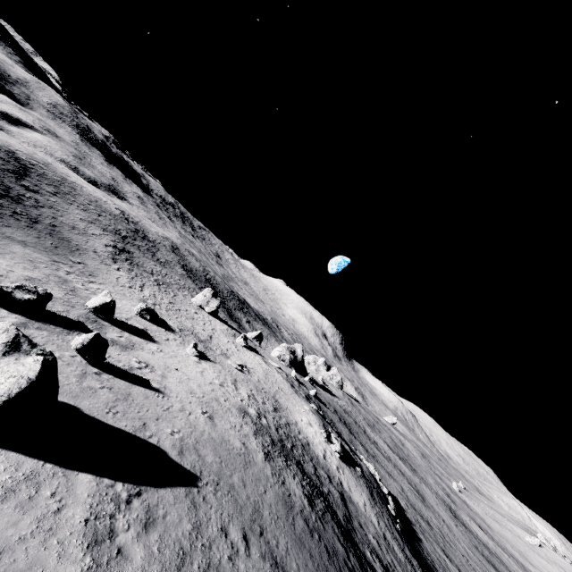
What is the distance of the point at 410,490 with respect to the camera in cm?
5734

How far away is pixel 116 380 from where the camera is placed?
1504 cm

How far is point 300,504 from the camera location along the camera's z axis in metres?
16.3

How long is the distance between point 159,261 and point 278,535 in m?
67.7

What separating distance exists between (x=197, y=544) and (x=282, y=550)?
4519 mm

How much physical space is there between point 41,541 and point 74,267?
37.3 metres

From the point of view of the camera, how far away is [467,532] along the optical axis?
66312mm

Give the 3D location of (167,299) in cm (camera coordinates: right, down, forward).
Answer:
(-2087, 244, 5041)

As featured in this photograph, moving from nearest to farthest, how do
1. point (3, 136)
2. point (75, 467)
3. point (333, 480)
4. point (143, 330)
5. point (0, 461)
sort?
1. point (0, 461)
2. point (75, 467)
3. point (333, 480)
4. point (143, 330)
5. point (3, 136)

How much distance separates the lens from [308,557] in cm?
1260

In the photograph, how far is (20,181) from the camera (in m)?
42.9

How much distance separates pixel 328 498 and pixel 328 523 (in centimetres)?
374

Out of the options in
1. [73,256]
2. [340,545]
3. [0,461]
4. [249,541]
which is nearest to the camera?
[0,461]

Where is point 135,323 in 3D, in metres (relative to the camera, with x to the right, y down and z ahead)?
(-15.71, 3.87, 29.83)

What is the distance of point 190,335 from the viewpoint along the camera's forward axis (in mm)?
38812

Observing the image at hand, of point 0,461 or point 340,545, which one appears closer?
point 0,461

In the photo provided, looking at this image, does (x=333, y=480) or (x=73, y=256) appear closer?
(x=333, y=480)

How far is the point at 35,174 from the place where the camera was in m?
49.9

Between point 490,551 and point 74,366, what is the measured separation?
9789cm

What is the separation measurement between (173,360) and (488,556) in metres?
81.9

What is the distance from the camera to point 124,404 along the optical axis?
13.3 m

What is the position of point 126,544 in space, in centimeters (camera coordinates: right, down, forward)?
(-423, 686, 758)
